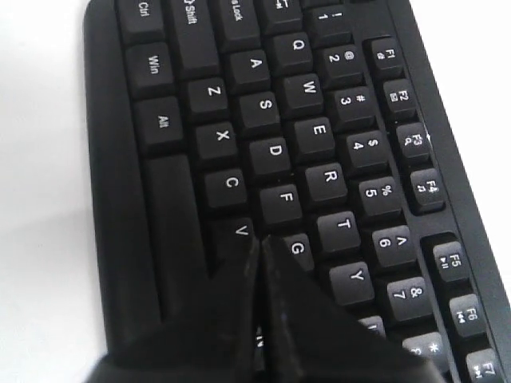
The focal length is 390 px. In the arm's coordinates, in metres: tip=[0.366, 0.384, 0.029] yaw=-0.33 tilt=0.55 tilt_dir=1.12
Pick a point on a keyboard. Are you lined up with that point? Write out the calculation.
Keyboard: pixel (184, 192)
Where the gripper would land: (253, 280)
Gap right in the picture ≈ -0.026 m
Gap up in the picture ≈ 0.031 m
Picture right, in the arm's axes = (cos(yaw), sin(yaw)) = (cos(-0.33), sin(-0.33)) = (0.946, -0.324)
Picture up, in the arm's axes = (-sin(yaw), cos(yaw)) = (0.324, 0.946)
Move = gap right · picture right + gap up · picture up = -0.026 · (0.946, -0.324) + 0.031 · (0.324, 0.946) = (-0.015, 0.038) m
New position = tip + move = (0.366, 0.384) + (-0.015, 0.038) = (0.351, 0.422) m
Length of the move = √((-0.015)² + 0.038²) = 0.041 m
Lined up (within 0.02 m)? 0.041 ≥ 0.02, so no
